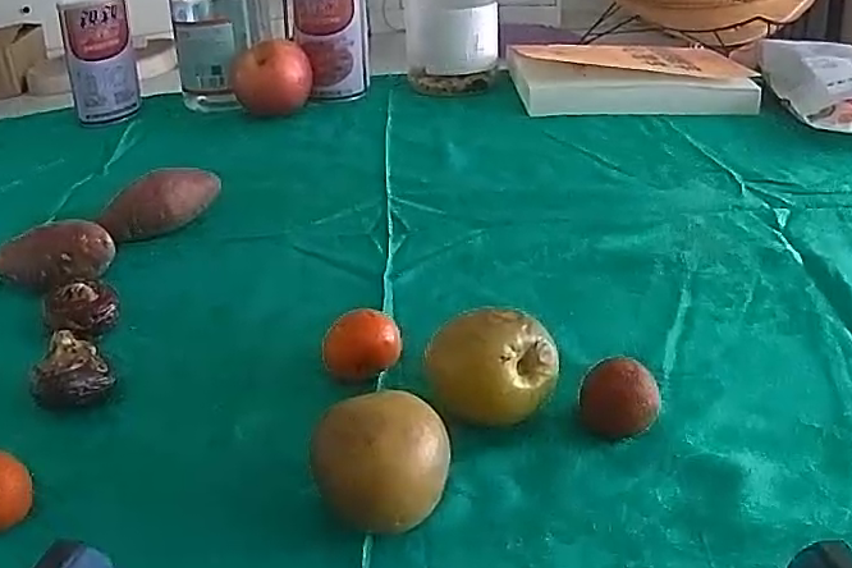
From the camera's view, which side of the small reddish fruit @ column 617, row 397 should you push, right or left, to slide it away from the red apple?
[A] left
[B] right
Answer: A
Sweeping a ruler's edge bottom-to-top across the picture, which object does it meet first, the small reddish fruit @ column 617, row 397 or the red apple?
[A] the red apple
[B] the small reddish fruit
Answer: B
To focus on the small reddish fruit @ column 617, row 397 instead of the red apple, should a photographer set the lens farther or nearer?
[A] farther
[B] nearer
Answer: B
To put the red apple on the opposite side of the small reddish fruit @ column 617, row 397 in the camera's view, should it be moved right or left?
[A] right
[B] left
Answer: A
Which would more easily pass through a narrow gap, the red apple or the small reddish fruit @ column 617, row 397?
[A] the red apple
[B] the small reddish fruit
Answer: B
